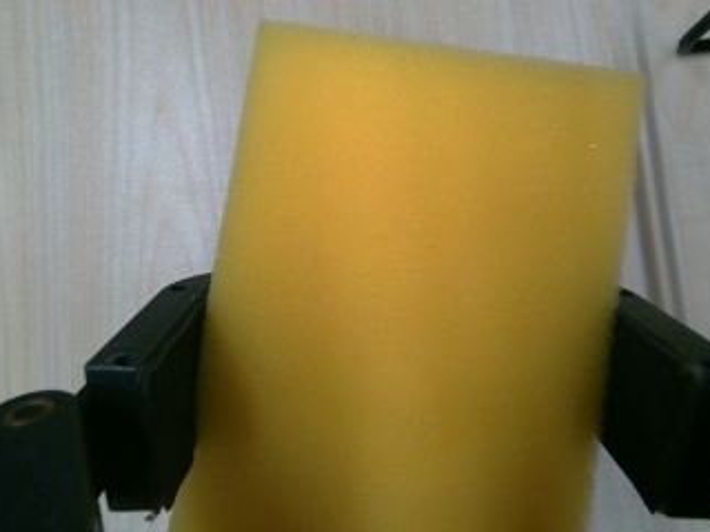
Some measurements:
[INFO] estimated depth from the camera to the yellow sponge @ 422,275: 3.0 in.
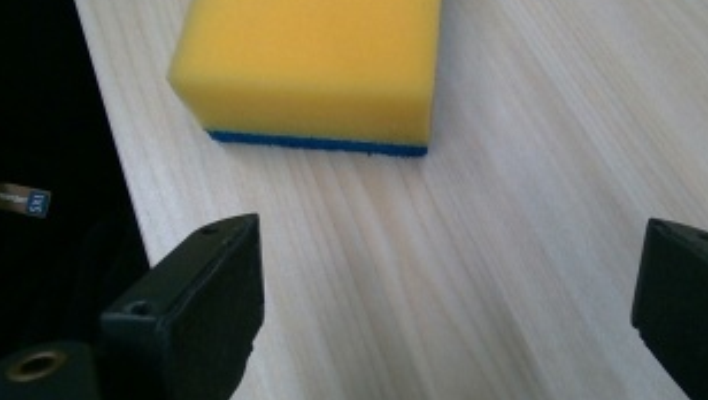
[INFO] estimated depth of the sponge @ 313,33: 5.3 in.
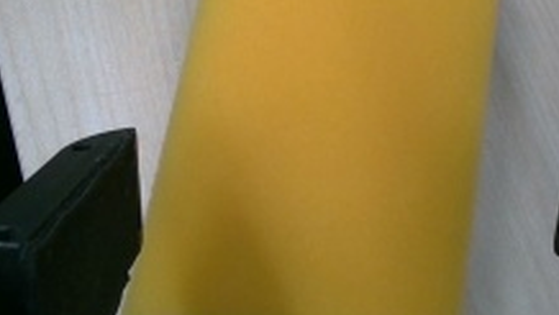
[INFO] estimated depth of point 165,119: 6.3 in.
